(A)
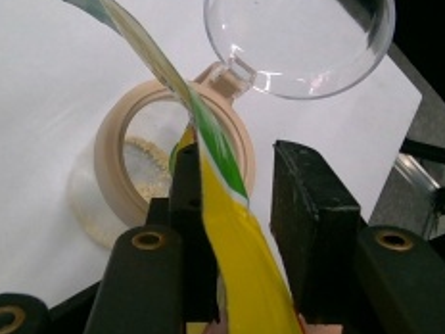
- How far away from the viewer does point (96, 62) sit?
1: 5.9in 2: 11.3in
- 2
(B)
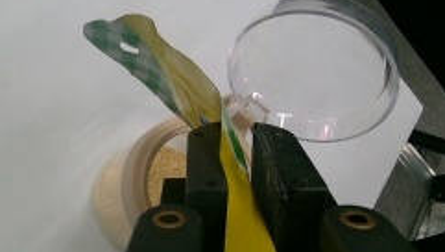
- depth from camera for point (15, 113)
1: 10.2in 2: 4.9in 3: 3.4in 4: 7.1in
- 1
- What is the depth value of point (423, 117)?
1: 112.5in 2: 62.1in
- 2
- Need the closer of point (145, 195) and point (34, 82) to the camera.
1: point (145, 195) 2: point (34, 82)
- 1
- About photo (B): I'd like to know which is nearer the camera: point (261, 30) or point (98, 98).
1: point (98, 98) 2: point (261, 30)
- 2
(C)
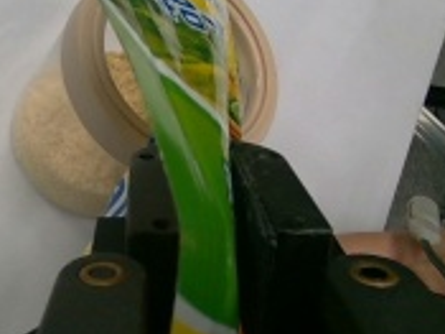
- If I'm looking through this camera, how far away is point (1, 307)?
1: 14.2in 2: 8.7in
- 2
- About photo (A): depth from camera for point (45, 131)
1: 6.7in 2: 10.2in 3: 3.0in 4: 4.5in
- 2
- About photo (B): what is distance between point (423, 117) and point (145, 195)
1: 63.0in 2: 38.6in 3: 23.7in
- 1
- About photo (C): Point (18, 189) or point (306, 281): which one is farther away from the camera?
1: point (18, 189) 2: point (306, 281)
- 1
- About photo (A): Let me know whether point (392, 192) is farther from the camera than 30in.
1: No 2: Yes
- 2
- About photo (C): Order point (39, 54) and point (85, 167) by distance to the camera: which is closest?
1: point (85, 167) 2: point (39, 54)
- 1
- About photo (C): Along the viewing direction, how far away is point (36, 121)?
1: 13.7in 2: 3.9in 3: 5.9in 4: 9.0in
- 4
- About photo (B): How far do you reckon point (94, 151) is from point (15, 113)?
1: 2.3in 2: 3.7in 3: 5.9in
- 1
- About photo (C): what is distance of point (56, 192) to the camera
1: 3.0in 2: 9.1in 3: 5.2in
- 2
